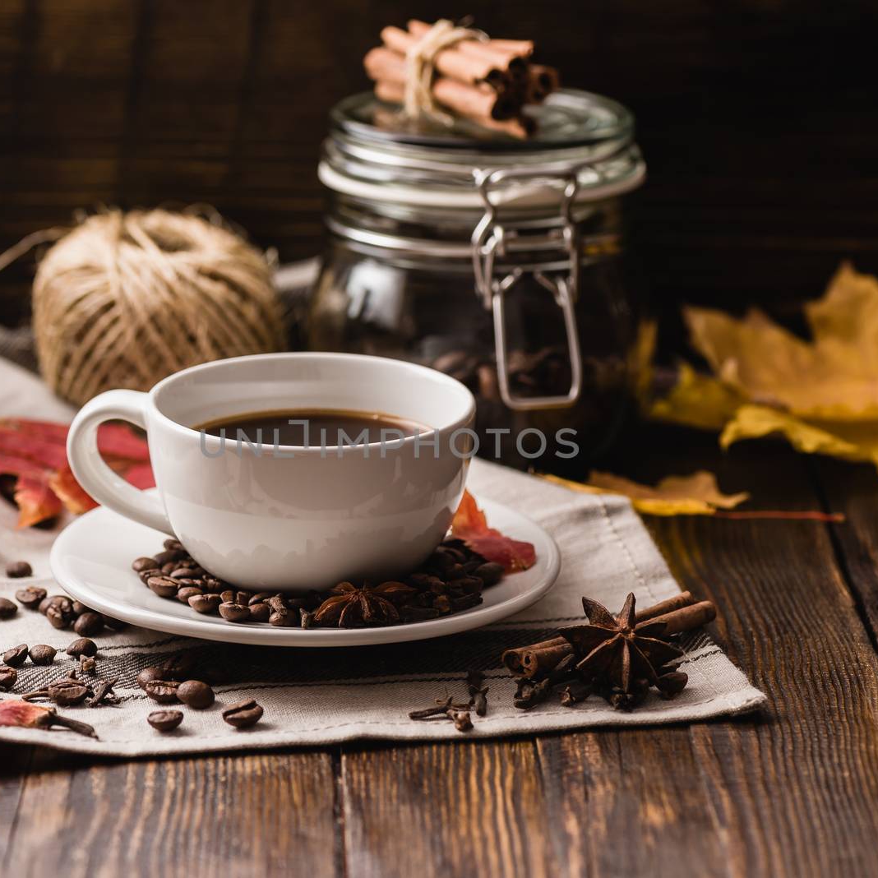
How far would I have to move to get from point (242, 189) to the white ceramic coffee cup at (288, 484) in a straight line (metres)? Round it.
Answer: 0.30
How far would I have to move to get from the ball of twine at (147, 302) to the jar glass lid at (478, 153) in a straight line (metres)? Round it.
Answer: 0.13
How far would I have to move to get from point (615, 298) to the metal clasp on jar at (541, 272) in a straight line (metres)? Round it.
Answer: 0.04
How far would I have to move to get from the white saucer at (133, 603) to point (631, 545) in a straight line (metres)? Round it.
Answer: 0.17
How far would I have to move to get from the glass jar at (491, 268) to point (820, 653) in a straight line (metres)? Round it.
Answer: 0.18
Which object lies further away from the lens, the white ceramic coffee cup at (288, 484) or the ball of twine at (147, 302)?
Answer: ball of twine
